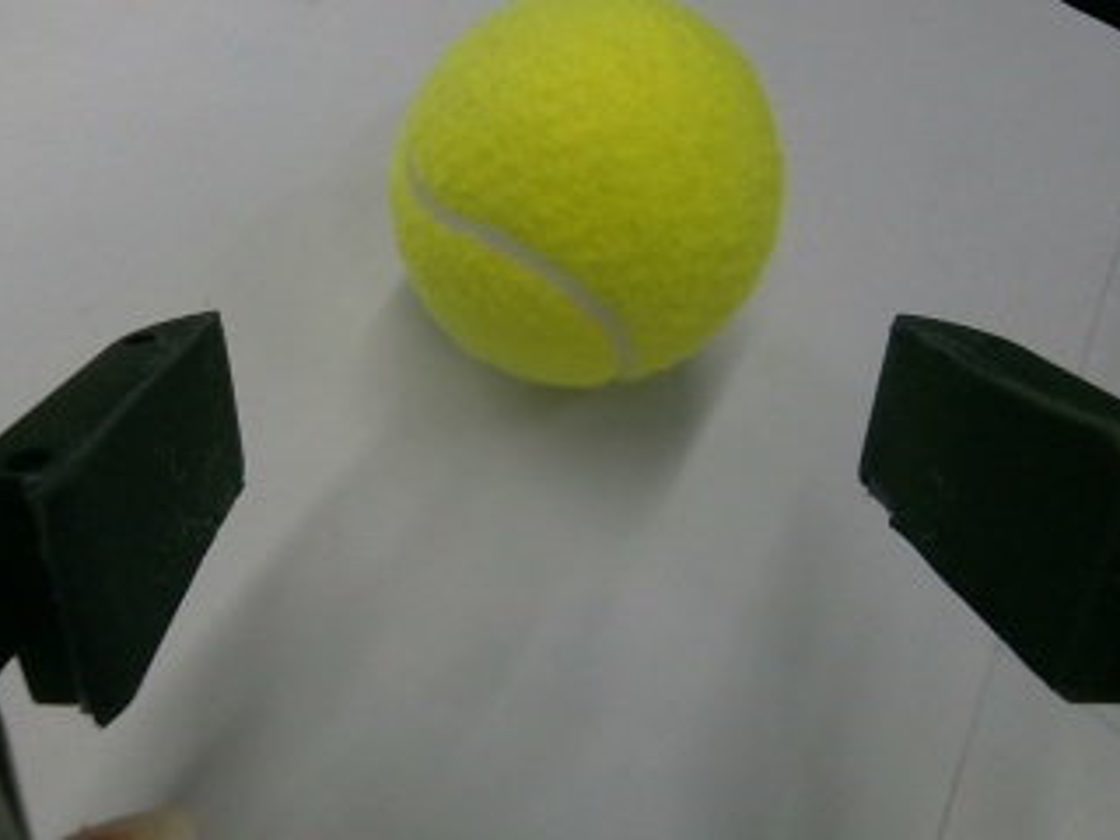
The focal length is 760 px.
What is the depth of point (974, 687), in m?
0.138
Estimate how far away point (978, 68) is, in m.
0.238
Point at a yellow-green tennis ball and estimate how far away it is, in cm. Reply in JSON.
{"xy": [589, 162], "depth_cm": 10.5}
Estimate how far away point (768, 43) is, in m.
0.226
